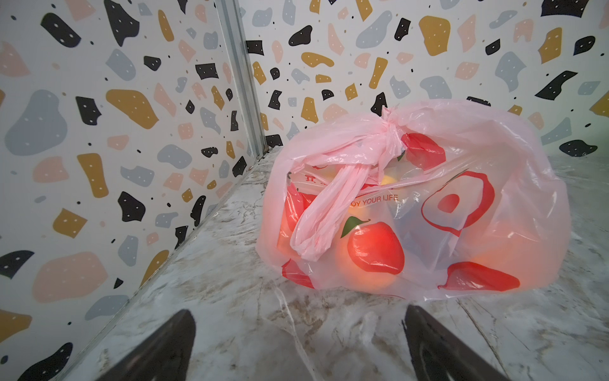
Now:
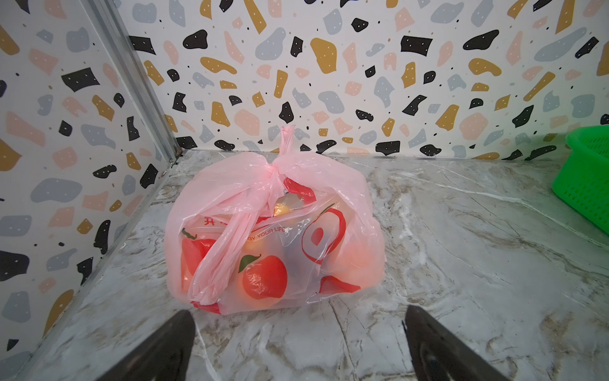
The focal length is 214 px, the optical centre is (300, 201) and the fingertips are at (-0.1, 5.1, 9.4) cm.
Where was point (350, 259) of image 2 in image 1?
[515, 228]
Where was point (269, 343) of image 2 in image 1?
[376, 337]
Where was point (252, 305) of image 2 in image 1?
[356, 280]
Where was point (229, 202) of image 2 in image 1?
[337, 153]
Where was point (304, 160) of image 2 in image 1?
[437, 102]
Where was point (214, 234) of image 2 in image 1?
[315, 190]
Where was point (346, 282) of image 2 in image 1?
[498, 269]
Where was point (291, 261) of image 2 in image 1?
[408, 234]
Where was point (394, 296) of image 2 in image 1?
[574, 314]
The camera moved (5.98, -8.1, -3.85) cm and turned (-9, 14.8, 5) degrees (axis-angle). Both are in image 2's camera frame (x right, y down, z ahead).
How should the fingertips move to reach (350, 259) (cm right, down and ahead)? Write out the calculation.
In image 1: (515, 228)
Lens distortion: small
Corrected for the turn = (515, 228) rotated by (9, -14.8, -5) degrees = (425, 179)
Shift in y = 179 − 259 = -80 px
Pixels from centre = 179 − 201 = -22 px
Depth = (focal length × move down − pixels from centre × move ahead) / shift = (214 × (-8.1) − (-22) × (-3.85)) / (-80) = (-1733.4 − 84.7) / (-80) = -1818.1 / (-80) = 22.7 cm
Right of the camera ≈ 5.3 cm
Down from the camera ≈ 5.7 cm
Offset = (right, down, depth) − fingertips = (5.3, 5.7, 22.7) − (-0.1, 5.1, 9.4) = (5.4, 0.6, 13.3) cm
Would closing now pinch that exact spot? no
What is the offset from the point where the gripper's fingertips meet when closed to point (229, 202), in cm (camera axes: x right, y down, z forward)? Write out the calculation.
In image 1: (337, 153)
Lens distortion: small
Corrected for the turn = (337, 153) rotated by (9, -14.8, -5) degrees = (276, 116)
Shift in y = 116 − 202 = -86 px
Pixels from centre = 116 − 201 = -85 px
Depth = (focal length × move down − pixels from centre × move ahead) / shift = (214 × (-8.1) − (-85) × (-3.85)) / (-86) = (-1733.4 − 327.25) / (-86) = -2060.65 / (-86) = 24.0 cm
Right of the camera = (x − centre x) × depth / focal length = (229 − 300) × 24.0 / 214 = -8.0 cm
Down from the camera = (y − centre y) × depth / focal length = (202 − 201) × 24.0 / 214 = 0.1 cm
Offset = (right, down, depth) − fingertips = (-8.0, 0.1, 24.0) − (-0.1, 5.1, 9.4) = (-7.9, -5.0, 14.6) cm
Would closing now pinch that exact spot? no
